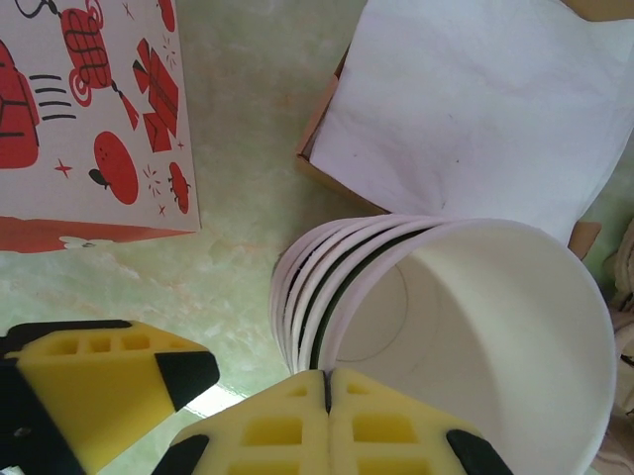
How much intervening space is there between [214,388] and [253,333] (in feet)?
0.18

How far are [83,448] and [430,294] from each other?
14.9 cm

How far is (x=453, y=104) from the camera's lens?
28.3cm

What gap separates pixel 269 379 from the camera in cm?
31.5

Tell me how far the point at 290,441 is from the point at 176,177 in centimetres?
23.5

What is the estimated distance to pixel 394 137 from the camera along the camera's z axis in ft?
0.94

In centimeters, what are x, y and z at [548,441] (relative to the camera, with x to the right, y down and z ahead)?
(7.3, 6.5, 12.2)

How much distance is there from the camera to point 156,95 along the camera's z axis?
25.5 cm

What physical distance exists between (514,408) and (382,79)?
231 mm

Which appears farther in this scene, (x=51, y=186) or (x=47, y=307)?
(x=47, y=307)

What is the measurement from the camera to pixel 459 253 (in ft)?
0.49

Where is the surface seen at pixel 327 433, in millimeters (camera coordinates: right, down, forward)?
(1, 32, 63)

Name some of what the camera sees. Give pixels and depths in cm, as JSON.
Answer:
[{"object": "top cup", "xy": [475, 317], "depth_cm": 15.9}]

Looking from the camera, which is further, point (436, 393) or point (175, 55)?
point (175, 55)

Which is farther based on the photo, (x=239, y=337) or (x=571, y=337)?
(x=239, y=337)

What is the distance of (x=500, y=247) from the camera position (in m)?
0.13

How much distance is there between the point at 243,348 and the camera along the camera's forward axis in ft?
1.03

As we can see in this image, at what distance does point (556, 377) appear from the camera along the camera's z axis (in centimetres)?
12.7
